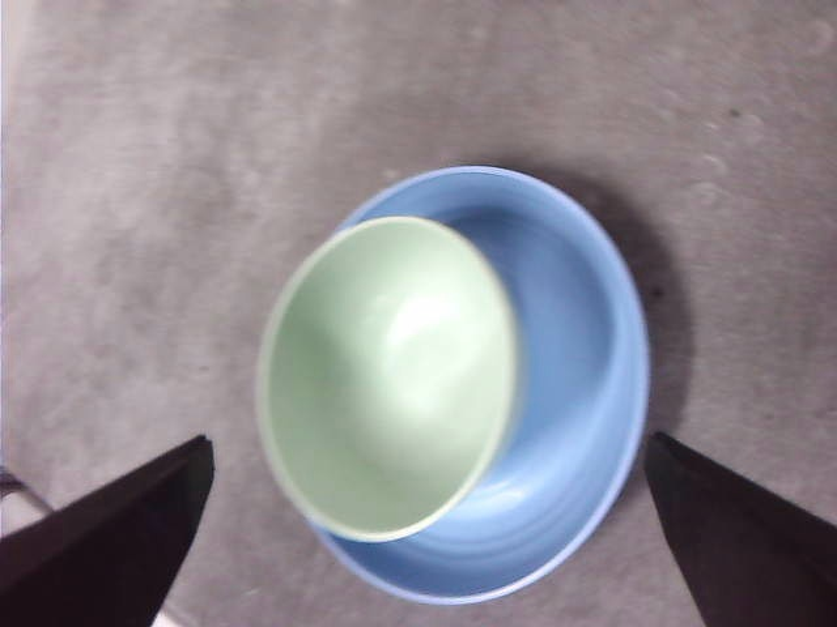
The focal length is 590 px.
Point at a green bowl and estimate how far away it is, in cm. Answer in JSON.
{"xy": [387, 359], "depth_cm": 31.8}
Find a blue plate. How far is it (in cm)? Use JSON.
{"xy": [553, 486], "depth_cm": 26.2}
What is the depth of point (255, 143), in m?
0.424
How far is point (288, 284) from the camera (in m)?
0.380
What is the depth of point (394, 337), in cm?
31.7
